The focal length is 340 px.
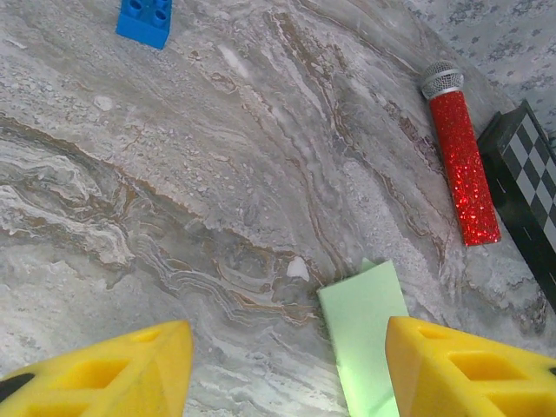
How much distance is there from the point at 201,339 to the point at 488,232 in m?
0.339

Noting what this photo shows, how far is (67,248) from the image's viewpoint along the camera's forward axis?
0.188 m

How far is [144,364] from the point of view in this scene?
6.7 centimetres

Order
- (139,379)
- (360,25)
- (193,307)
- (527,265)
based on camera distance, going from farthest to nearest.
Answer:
(527,265), (360,25), (193,307), (139,379)

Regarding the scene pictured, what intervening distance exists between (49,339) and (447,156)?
42.3cm

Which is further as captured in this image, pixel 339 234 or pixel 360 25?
pixel 360 25

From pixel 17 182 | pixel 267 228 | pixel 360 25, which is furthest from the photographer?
pixel 360 25

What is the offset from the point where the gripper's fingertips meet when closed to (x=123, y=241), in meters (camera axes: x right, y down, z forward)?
(-0.097, -0.015, 0.112)

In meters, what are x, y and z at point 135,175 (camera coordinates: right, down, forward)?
(-0.094, -0.022, 0.218)

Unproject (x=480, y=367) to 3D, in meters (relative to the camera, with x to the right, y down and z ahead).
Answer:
(0.042, 0.033, 0.071)

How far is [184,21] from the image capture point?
0.268 meters

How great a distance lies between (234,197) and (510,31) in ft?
1.809

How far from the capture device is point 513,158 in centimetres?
46.2

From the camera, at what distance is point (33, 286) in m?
0.175

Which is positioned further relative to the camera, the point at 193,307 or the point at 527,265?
the point at 527,265

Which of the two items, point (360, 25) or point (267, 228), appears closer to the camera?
point (267, 228)

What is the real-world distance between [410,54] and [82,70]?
0.404m

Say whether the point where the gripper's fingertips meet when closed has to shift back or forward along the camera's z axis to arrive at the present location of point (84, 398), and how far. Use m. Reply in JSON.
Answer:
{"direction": "back", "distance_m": 0.035}

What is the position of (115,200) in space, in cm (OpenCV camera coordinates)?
(-10.2, -0.5, 20.8)

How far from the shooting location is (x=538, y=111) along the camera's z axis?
2.257 feet

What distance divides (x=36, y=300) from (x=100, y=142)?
3.81 inches

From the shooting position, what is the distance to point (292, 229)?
276 mm

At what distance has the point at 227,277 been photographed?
0.235 m

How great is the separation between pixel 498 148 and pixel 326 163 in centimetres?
27.6

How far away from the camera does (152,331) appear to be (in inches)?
3.29

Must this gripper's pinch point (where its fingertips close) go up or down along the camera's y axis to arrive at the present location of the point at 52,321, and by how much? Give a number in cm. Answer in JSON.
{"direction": "down", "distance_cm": 2.3}

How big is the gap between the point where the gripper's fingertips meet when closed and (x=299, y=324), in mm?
173
